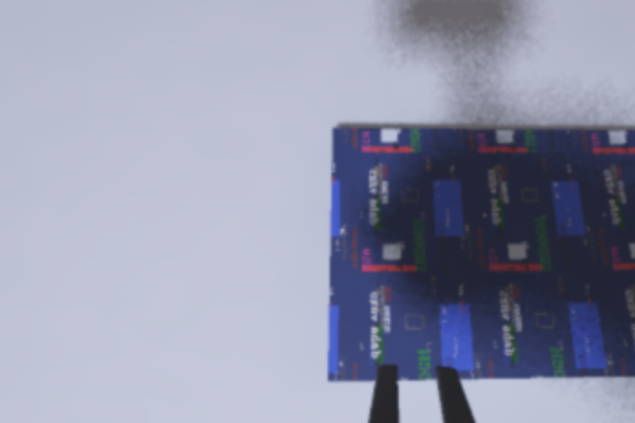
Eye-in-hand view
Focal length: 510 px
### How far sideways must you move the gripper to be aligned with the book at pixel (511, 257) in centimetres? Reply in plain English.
I need to move sideways to line up with the book at pixel (511, 257), and the move is 5.7 centimeters right.

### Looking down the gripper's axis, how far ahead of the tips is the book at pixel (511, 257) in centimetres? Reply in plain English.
The forward offset of the book at pixel (511, 257) from the gripper's fingertips along the gripper's pointing direction is 11.9 centimeters.

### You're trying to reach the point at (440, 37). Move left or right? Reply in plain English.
To bring the tool in line with the point at (440, 37), nudge it right.

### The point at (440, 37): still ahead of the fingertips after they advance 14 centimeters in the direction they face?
yes

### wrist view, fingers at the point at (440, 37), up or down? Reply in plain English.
For the fingers to point right at the point at (440, 37), the wrist-cam view says move up.

